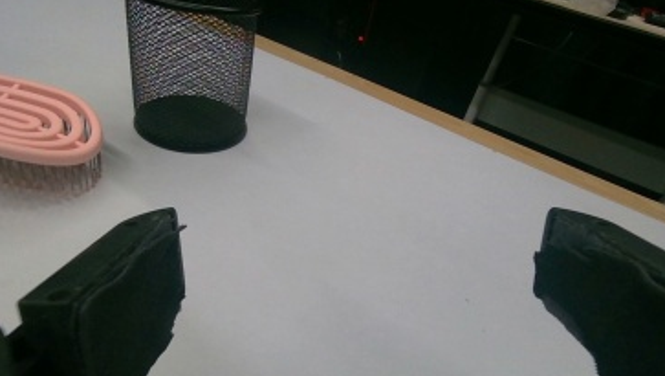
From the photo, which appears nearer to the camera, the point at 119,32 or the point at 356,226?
the point at 356,226

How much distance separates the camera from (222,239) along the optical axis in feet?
0.724

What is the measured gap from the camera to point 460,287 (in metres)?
0.232

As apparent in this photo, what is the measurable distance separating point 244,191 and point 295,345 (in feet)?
0.373

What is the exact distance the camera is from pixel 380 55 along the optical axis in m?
2.021

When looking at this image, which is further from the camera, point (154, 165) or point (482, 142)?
point (482, 142)

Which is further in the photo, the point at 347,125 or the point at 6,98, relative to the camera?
the point at 347,125

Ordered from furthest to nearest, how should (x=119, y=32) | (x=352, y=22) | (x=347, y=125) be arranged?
(x=352, y=22) → (x=119, y=32) → (x=347, y=125)

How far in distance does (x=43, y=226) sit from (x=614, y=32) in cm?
112.0

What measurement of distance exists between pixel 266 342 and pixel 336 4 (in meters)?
1.718

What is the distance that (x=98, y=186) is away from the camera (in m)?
0.232

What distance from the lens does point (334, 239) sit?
24.1cm

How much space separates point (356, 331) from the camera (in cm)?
19.2

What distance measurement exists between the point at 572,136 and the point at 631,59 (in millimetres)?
314

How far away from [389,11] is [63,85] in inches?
71.69

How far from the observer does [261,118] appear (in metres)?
0.347

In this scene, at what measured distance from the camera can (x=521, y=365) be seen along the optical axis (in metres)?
0.196

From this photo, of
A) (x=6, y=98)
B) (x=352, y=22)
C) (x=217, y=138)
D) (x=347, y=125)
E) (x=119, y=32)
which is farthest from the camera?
(x=352, y=22)

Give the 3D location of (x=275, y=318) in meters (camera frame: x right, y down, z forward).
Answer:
(-0.027, 0.062, 0.187)

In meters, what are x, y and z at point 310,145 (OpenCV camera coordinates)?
(-0.018, -0.034, 0.326)

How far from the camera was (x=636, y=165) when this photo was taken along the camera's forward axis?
1499mm

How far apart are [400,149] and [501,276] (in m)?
0.146

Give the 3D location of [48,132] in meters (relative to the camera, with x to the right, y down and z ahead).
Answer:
(-0.155, -0.030, 0.214)
